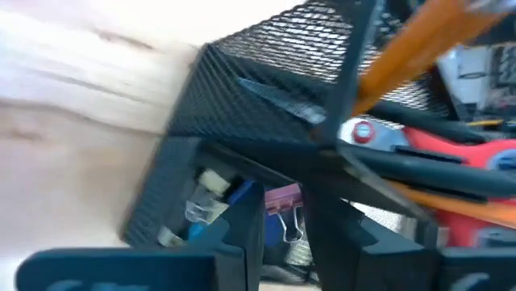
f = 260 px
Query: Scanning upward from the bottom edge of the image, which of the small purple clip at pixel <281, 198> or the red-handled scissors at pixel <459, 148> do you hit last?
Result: The red-handled scissors.
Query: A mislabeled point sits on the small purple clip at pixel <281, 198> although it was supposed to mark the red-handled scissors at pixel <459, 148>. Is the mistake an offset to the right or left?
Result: Left.
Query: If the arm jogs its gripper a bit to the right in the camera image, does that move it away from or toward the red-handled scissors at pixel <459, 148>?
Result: Toward.
